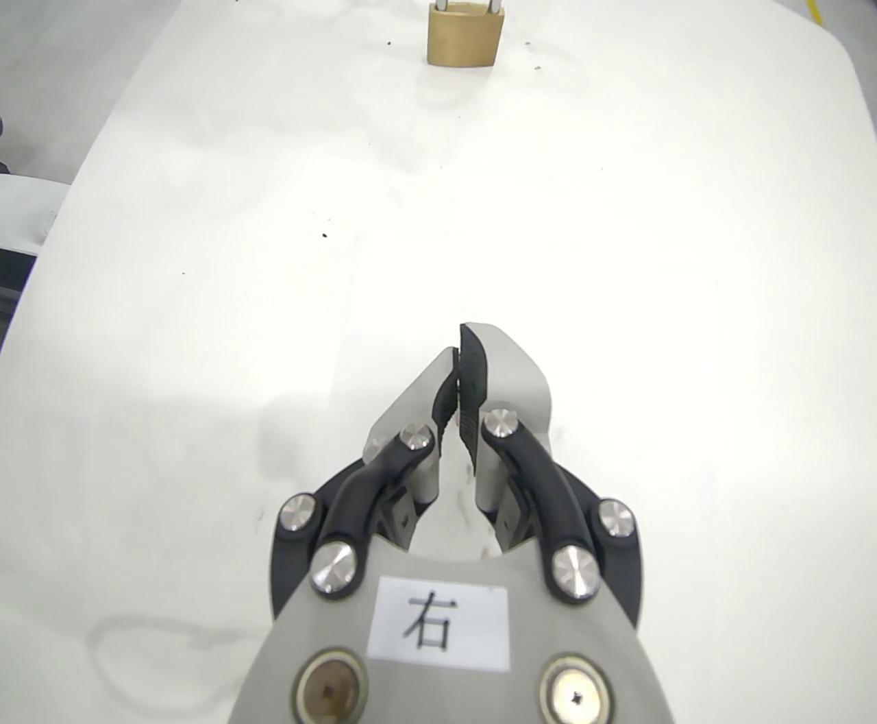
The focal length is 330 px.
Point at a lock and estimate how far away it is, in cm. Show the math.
Position in the image: (467, 36)
Endpoints: (427, 33), (500, 33)
Apparent span = 500 - 427 = 73 px
Physical span ≈ 4.4 cm
Distance = focal length · physical span / apparent span = 330 · 4.4 / 73 = 19.9 cm
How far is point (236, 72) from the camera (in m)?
0.192
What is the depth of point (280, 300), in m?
0.162
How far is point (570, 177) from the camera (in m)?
0.192
